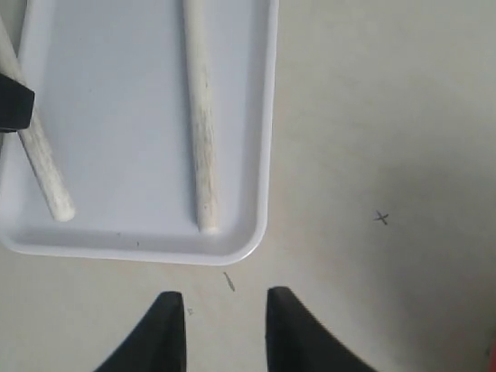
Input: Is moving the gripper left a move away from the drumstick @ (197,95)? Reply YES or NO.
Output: NO
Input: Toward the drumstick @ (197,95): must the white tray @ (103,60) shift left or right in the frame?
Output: right
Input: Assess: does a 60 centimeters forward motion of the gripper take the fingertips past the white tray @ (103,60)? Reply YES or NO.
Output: YES
